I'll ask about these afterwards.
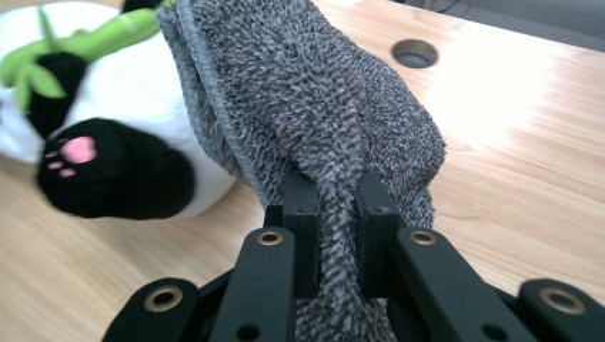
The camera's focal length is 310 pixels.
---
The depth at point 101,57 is 190 mm.
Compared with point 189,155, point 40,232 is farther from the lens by 50 mm.
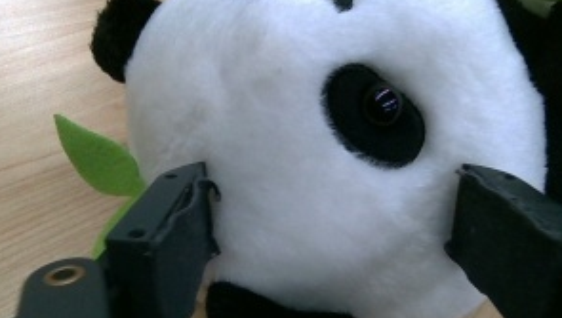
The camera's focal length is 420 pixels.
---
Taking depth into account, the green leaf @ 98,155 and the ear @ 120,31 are 41 mm apart.
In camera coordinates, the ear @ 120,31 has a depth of 138 mm.
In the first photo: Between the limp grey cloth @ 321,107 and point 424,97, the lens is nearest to the limp grey cloth @ 321,107.
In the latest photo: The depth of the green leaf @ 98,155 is 130 mm.
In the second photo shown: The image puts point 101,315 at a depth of 54 mm.
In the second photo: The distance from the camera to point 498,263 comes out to 80 mm.
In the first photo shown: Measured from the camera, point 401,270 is 67 mm away.
